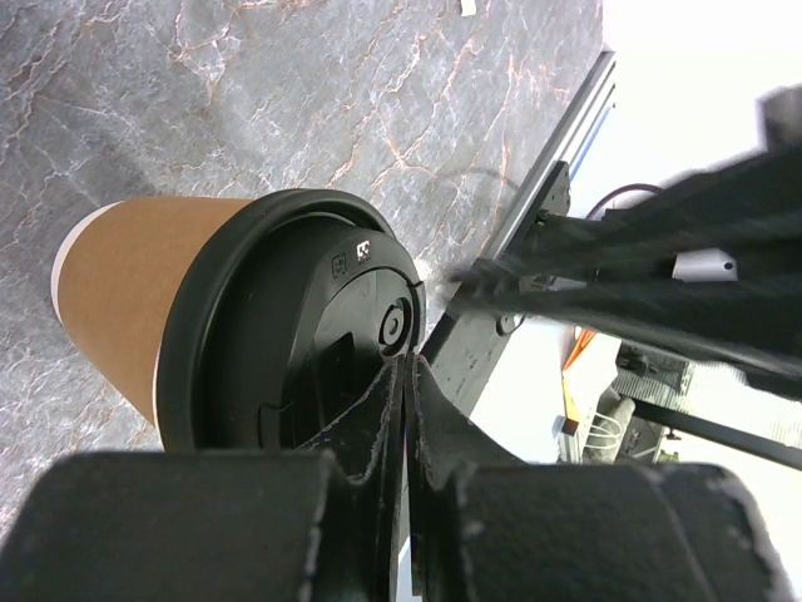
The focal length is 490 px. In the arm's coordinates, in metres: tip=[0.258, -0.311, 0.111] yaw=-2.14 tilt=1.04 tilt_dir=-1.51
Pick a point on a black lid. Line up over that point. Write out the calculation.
Black lid: pixel (298, 297)
Going straight down, the gripper lands at: (200, 297)
Offset right in the image ~ -0.040 m (measured in the arm's xy plane; from this camera angle, the point appears right of the landing spot)
Offset up in the image ~ 0.033 m
Image right, in the arm's axes = (cos(yaw), sin(yaw)) = (cos(-2.14), sin(-2.14)) = (-0.539, -0.842)
Image up, in the arm's axes = (-sin(yaw), cos(yaw)) = (0.842, -0.539)
Move = offset right * image right + offset up * image up = -0.040 * (-0.539, -0.842) + 0.033 * (0.842, -0.539) = (0.049, 0.016) m
Goal = tip + move = (0.258, -0.311) + (0.049, 0.016) = (0.307, -0.295) m
Distance to move = sqrt(0.049**2 + 0.016**2) = 0.052 m
Lined up before the move (within 0.02 m)? 0.052 >= 0.02, so no
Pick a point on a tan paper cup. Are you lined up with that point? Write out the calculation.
Tan paper cup: pixel (120, 264)
Going straight down, the gripper lands at: (200, 297)
Offset right in the image ~ -0.049 m
Offset up in the image ~ 0.034 m
Image right, in the arm's axes = (cos(yaw), sin(yaw)) = (cos(-2.14), sin(-2.14)) = (-0.539, -0.842)
Image up, in the arm's axes = (-sin(yaw), cos(yaw)) = (0.842, -0.539)
Move = offset right * image right + offset up * image up = -0.049 * (-0.539, -0.842) + 0.034 * (0.842, -0.539) = (0.055, 0.023) m
Goal = tip + move = (0.258, -0.311) + (0.055, 0.023) = (0.313, -0.288) m
Distance to move = sqrt(0.055**2 + 0.023**2) = 0.060 m
Lined up (within 0.02 m)? 0.060 >= 0.02, so no
